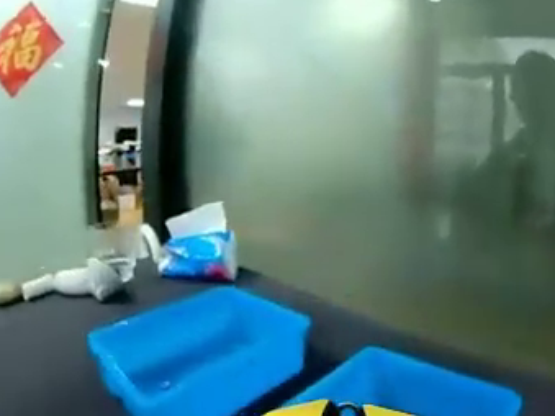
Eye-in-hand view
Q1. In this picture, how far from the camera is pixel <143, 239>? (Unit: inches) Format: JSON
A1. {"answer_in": 24.0}

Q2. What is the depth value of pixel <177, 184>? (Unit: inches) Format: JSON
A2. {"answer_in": 30.0}

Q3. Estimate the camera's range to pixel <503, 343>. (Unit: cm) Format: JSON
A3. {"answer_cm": 27.6}

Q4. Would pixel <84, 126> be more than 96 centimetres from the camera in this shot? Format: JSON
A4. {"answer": true}

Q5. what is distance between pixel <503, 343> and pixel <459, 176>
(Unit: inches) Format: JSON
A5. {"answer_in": 7.1}

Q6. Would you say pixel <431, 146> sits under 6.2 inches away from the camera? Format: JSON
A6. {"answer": false}

